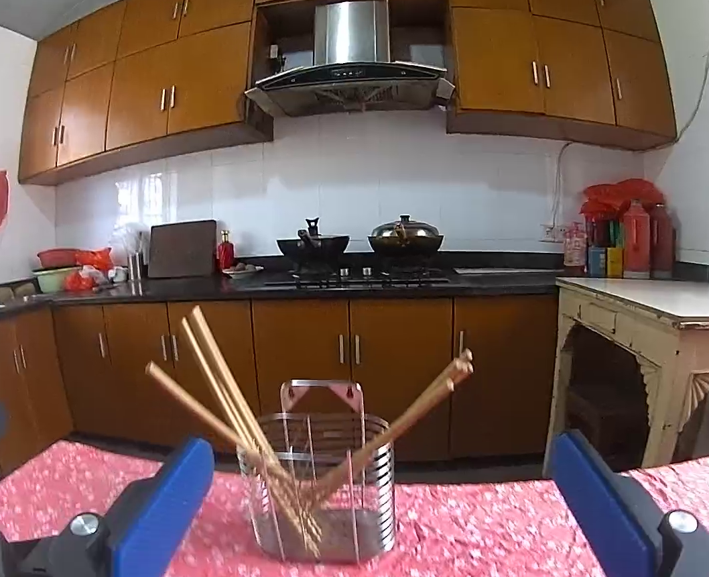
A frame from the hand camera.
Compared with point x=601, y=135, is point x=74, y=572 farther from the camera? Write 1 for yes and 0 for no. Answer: 0
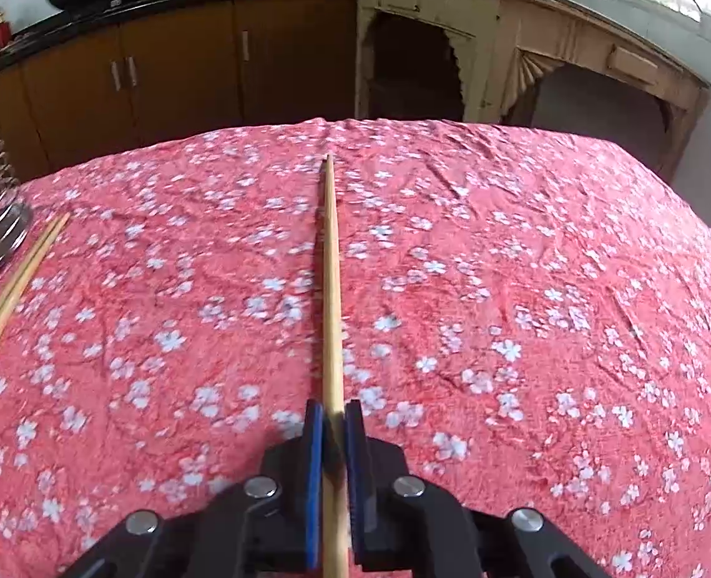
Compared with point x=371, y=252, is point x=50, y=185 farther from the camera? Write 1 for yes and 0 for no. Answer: 1
